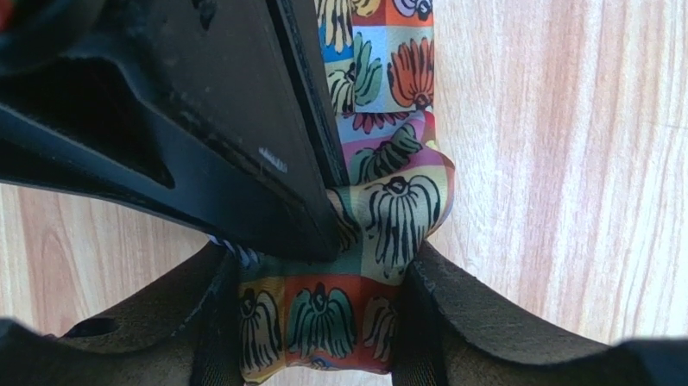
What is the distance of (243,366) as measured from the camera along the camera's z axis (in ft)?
0.384

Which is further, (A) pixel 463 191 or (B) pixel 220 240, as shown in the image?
(A) pixel 463 191

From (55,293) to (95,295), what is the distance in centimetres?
1.2

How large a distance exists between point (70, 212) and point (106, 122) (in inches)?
3.89

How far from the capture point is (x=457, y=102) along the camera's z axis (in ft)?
0.483

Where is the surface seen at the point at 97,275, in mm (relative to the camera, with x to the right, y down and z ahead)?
(-72, 24, 164)

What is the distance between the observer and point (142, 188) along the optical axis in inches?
3.44

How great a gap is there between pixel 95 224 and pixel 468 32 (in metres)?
0.116

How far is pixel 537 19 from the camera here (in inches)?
5.54

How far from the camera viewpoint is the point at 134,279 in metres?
0.164

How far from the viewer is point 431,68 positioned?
5.38 inches

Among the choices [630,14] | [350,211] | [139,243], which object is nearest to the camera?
[350,211]

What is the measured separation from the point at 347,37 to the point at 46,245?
106 mm

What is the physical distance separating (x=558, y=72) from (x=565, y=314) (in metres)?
0.068

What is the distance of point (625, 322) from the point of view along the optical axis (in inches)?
6.44

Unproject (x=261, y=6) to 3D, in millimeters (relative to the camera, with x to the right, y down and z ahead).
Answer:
(-11, -24, 70)

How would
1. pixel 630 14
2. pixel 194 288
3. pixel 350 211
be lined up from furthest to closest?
1. pixel 630 14
2. pixel 350 211
3. pixel 194 288

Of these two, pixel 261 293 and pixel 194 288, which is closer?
pixel 194 288

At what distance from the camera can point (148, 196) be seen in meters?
0.090

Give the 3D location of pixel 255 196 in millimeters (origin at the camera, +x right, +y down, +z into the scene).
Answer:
(-13, 0, 83)

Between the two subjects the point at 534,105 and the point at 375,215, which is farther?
the point at 534,105

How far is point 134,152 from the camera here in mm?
78

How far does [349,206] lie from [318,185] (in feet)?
0.058
